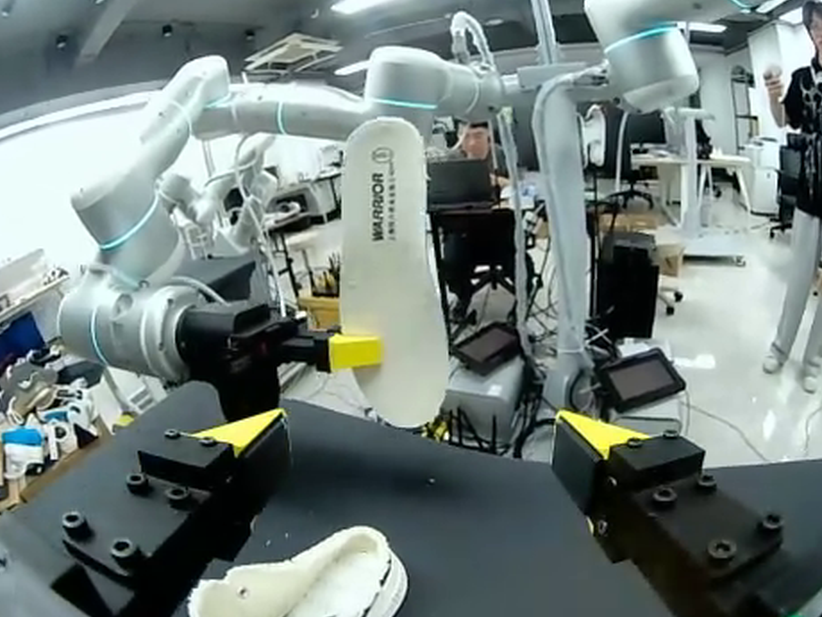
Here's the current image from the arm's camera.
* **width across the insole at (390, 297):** 68 millimeters.
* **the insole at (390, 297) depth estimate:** 288 millimeters.
